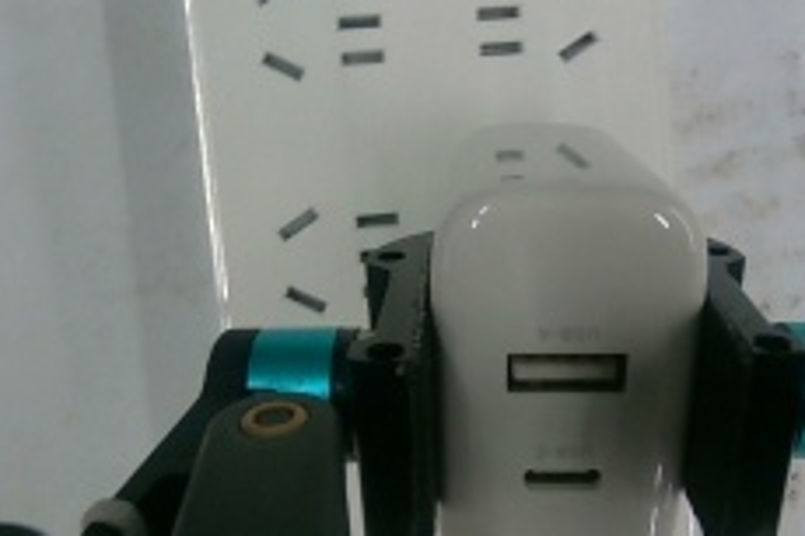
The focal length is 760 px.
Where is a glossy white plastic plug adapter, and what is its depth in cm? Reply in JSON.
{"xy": [565, 260], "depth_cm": 8.7}
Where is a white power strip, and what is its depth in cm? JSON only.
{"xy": [390, 33], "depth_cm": 13.6}
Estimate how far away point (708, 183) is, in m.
0.17
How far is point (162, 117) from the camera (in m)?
0.16
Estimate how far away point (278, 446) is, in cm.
6.9
